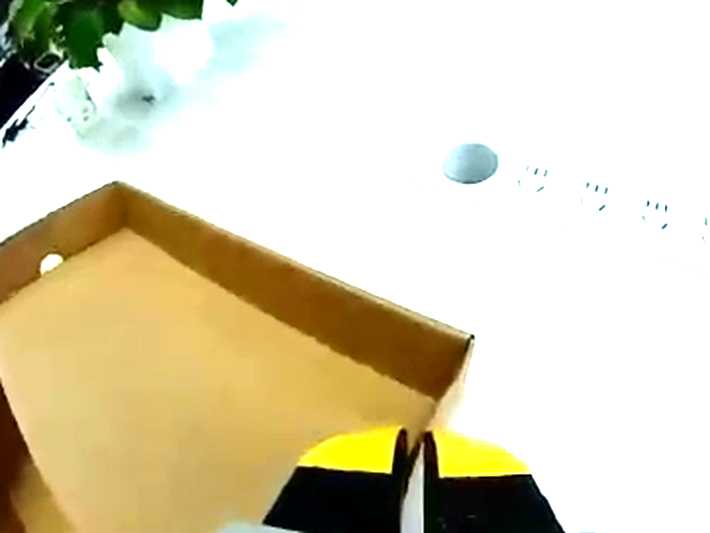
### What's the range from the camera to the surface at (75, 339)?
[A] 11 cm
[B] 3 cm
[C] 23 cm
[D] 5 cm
C

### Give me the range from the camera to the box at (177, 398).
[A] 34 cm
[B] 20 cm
B

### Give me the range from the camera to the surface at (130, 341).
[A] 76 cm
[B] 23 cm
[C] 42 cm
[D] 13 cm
B

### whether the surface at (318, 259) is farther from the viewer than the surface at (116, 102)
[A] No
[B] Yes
A

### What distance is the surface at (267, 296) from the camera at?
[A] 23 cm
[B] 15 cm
A

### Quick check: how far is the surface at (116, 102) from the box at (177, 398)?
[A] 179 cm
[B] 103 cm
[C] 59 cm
C

